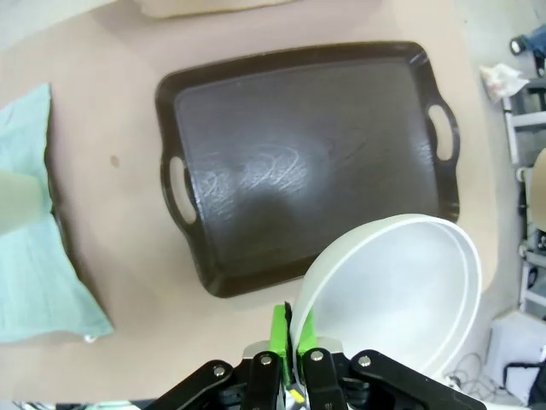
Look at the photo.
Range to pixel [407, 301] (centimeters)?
roughly 16.7 centimeters
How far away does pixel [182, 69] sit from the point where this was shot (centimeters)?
roughly 35.4 centimeters
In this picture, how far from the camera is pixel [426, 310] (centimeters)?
roughly 16.6 centimeters
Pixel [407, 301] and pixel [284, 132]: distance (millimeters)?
roughly 278 millimeters
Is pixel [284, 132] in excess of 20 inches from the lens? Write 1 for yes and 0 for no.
0
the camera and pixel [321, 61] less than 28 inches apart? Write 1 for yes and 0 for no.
1
